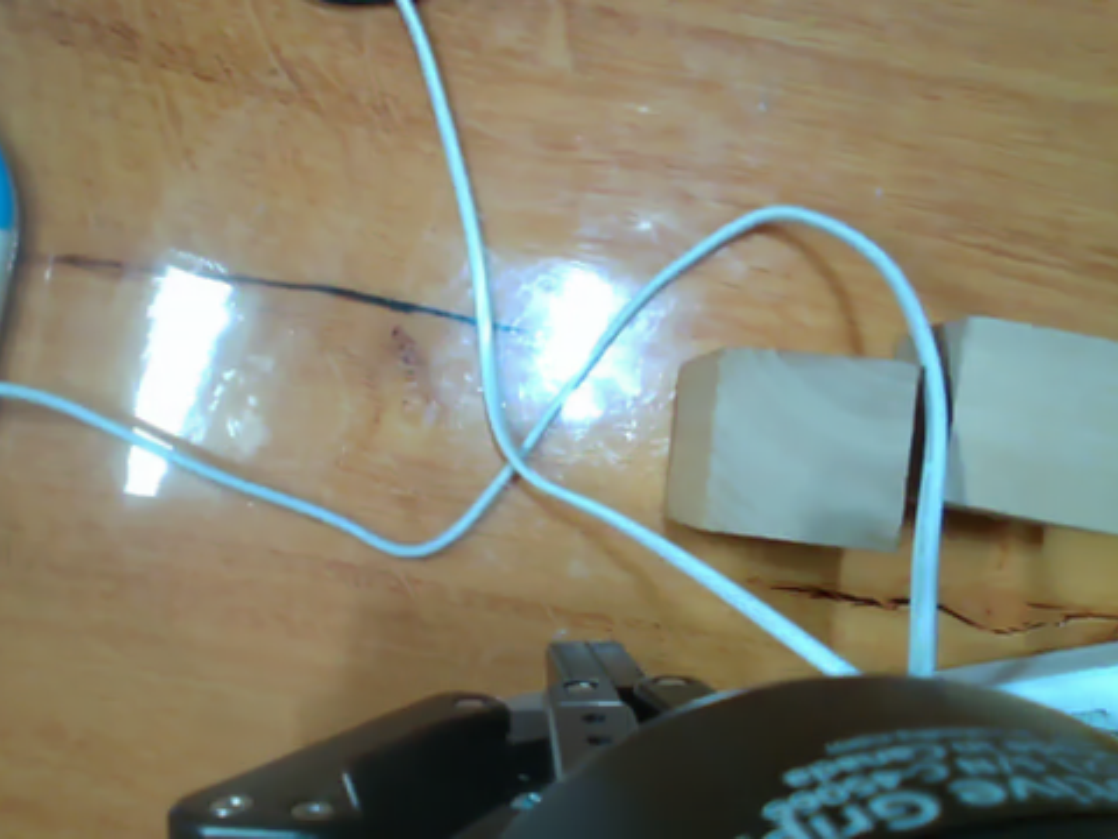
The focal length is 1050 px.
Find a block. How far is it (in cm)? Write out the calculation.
Position in the image: (795, 420)
Endpoints: (782, 539), (801, 353)
Size in the image = √((801 - 782)² + (539 - 353)²) = 187 px
Actual size ≈ 4.7 cm
Distance = focal length · actual size / size in the image = 1050 · 4.7 / 187 = 26.4 cm
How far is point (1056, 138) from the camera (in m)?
0.317
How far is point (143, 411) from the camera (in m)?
0.332
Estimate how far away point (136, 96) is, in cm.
33.7
